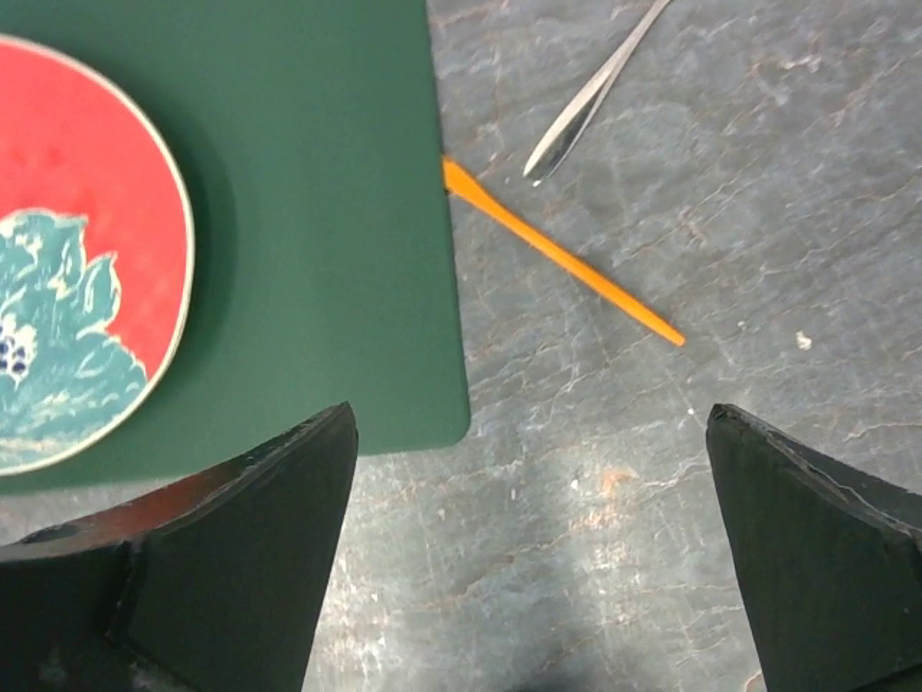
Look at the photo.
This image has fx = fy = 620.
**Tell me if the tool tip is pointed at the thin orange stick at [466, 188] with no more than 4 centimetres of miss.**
no

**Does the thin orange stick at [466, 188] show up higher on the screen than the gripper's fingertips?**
yes

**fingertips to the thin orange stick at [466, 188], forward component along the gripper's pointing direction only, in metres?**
0.192

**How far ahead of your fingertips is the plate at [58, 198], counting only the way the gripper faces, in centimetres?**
18.0

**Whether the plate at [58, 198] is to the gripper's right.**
no

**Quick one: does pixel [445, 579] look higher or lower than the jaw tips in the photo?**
lower

